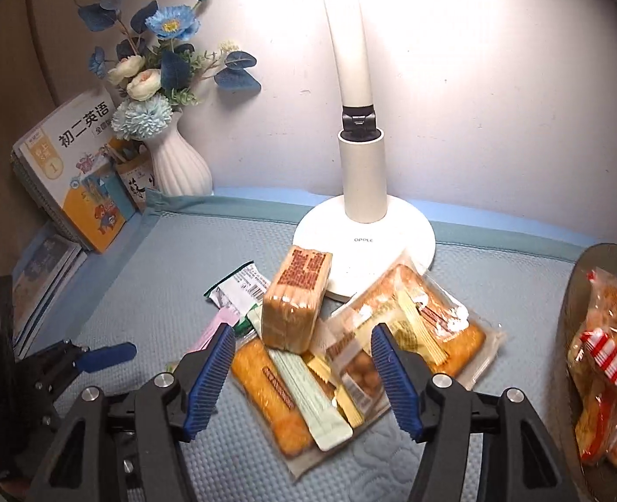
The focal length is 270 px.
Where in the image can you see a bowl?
(570, 366)

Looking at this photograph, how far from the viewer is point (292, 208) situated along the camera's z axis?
356 millimetres

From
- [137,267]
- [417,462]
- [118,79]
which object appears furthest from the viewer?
[137,267]

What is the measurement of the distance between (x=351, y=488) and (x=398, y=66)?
391mm

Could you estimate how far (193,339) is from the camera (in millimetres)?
249

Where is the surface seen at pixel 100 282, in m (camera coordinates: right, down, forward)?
(-0.338, 0.048, 0.338)

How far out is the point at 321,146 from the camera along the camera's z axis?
0.342 m

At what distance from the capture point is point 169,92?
271 millimetres

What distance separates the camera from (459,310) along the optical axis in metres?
0.185

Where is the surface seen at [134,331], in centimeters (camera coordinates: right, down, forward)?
(-21.1, 9.6, 26.6)

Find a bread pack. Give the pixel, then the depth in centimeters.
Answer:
(295,306), 16.9 centimeters

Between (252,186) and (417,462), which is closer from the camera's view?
(417,462)

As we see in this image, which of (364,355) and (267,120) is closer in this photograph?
(364,355)

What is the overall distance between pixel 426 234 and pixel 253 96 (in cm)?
27.9

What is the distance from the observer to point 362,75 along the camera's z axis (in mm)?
190

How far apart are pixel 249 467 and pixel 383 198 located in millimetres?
289

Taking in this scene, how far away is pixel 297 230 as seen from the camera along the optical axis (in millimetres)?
309

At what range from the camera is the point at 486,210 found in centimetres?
30.9

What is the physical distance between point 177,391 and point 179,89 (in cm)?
35.1
